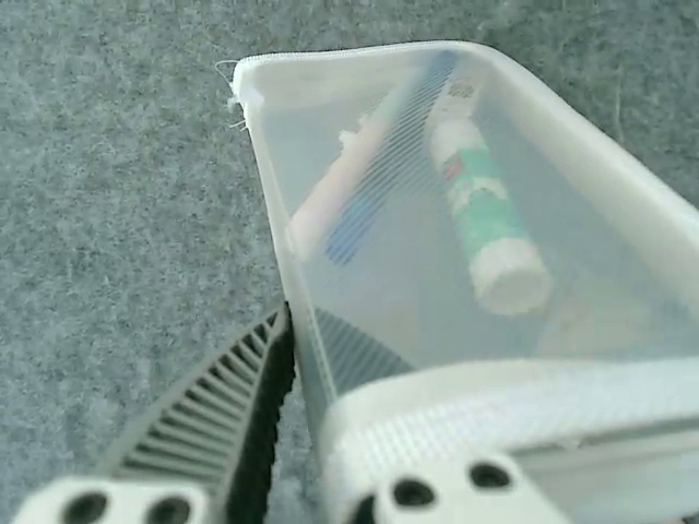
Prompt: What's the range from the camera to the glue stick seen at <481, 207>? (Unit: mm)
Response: ~221 mm

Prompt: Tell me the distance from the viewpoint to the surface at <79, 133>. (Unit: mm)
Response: ~239 mm

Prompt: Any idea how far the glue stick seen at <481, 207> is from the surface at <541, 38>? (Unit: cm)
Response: ~8.8 cm

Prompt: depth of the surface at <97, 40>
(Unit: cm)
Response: ~23.9 cm

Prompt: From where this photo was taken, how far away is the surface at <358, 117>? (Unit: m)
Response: ~0.228 m

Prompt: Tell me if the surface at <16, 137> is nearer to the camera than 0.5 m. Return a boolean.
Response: true

